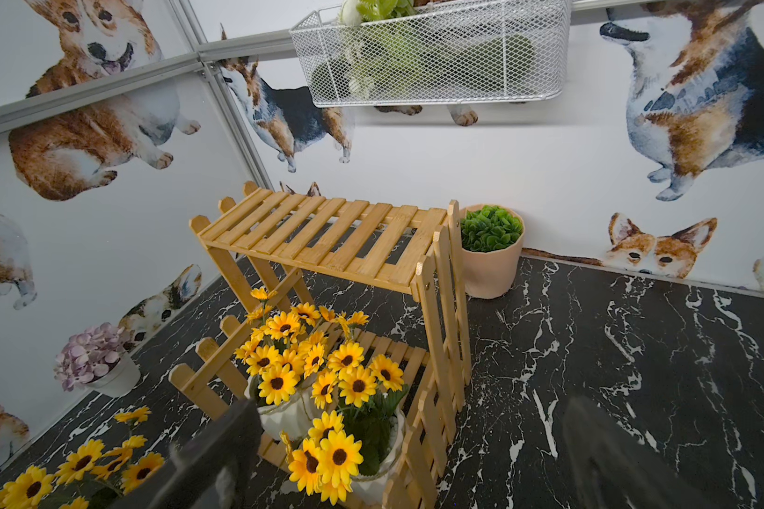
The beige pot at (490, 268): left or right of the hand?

Right

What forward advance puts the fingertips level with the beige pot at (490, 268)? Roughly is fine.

15 inches

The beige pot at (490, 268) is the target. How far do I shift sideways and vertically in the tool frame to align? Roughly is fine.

5 inches right, 8 inches down

